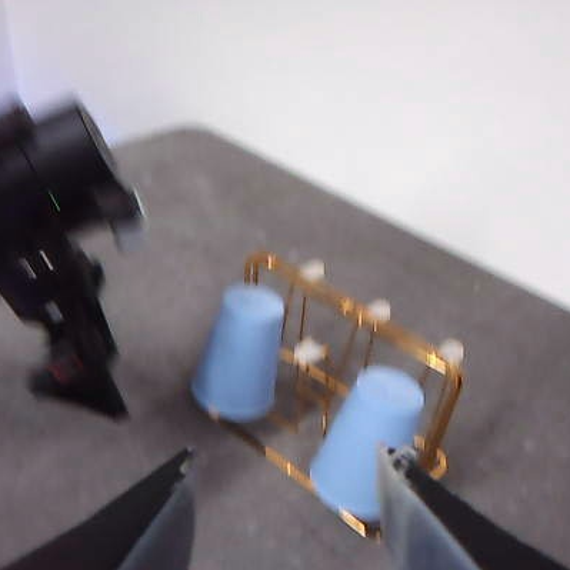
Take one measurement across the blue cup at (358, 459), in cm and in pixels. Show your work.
Physical size ≈ 12.4 cm
Edges: (337, 509), (397, 370)
Apparent size = √((397 − 337)² + (509 − 370)²) = 151 px
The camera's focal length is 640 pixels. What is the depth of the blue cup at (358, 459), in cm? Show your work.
Depth = focal length × physical size ÷ apparent size = 640 × 12.4 ÷ 151 = 52.6 cm
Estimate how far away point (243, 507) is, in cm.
58.0
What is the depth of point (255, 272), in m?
0.60
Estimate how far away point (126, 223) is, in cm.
43.2
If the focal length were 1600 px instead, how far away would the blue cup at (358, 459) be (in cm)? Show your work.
Depth = focal length × physical size ÷ apparent size = 1600 × 12.4 ÷ 151 = 131.4 cm
